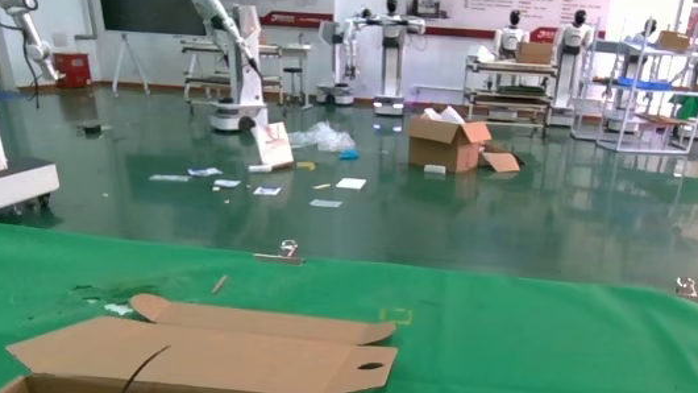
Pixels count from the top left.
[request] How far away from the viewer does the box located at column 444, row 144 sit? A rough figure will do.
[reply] It's 401cm away.
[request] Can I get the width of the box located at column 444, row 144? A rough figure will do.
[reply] About 35cm, judging by the image.
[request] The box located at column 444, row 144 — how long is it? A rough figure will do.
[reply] 56cm end to end.
